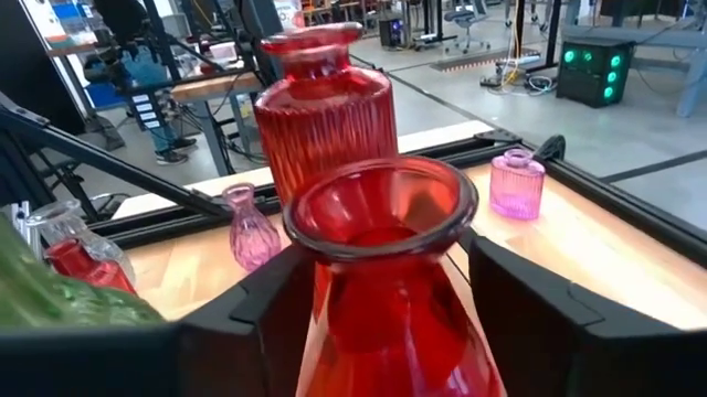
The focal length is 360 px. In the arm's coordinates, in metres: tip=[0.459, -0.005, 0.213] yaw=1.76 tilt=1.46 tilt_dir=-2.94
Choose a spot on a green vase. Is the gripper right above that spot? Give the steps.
Green vase: pixel (48, 299)
Going straight down, the gripper lands at: (386, 257)
Gap right in the picture ≈ -0.079 m
Gap up in the picture ≈ -0.028 m
Picture right, in the arm's axes = (cos(yaw), sin(yaw)) = (cos(1.76), sin(1.76)) = (-0.188, 0.982)
Picture up, in the arm's axes = (-sin(yaw), cos(yaw)) = (-0.982, -0.188)
Move = gap right × picture right + gap up × picture up = -0.079 × (-0.188, 0.982) + (-0.028) × (-0.982, -0.188) = (0.042, -0.072) m
New position = tip + move = (0.459, -0.005) + (0.042, -0.072) = (0.501, -0.077) m
Length of the move = √(0.042² + (-0.072)²) = 0.083 m
Lined up (within 0.02 m)? 0.083 ≥ 0.02, so no
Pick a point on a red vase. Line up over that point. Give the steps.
Red vase: pixel (325, 116)
Going straight down, the gripper lands at: (386, 257)
Gap right in the picture ≈ -0.013 m
Gap up in the picture ≈ 0.022 m
Picture right, in the arm's axes = (cos(yaw), sin(yaw)) = (cos(1.76), sin(1.76)) = (-0.188, 0.982)
Picture up, in the arm's axes = (-sin(yaw), cos(yaw)) = (-0.982, -0.188)
Move = gap right × picture right + gap up × picture up = -0.013 × (-0.188, 0.982) + 0.022 × (-0.982, -0.188) = (-0.019, -0.017) m
New position = tip + move = (0.459, -0.005) + (-0.019, -0.017) = (0.440, -0.022) m
Length of the move = √((-0.019)² + (-0.017)²) = 0.025 m
Already lined up (within 0.02 m)? 0.025 ≥ 0.02, so no
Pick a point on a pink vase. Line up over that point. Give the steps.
Pink vase: pixel (256, 246)
Going straight down, the gripper lands at: (386, 257)
Gap right in the picture ≈ -0.150 m
Gap up in the picture ≈ 0.266 m
Picture right, in the arm's axes = (cos(yaw), sin(yaw)) = (cos(1.76), sin(1.76)) = (-0.188, 0.982)
Picture up, in the arm's axes = (-sin(yaw), cos(yaw)) = (-0.982, -0.188)
Move = gap right × picture right + gap up × picture up = -0.150 × (-0.188, 0.982) + 0.266 × (-0.982, -0.188) = (-0.233, -0.197) m
New position = tip + move = (0.459, -0.005) + (-0.233, -0.197) = (0.226, -0.202) m
Length of the move = √((-0.233)² + (-0.197)²) = 0.305 m
Already lined up (within 0.02 m)? 0.305 ≥ 0.02, so no
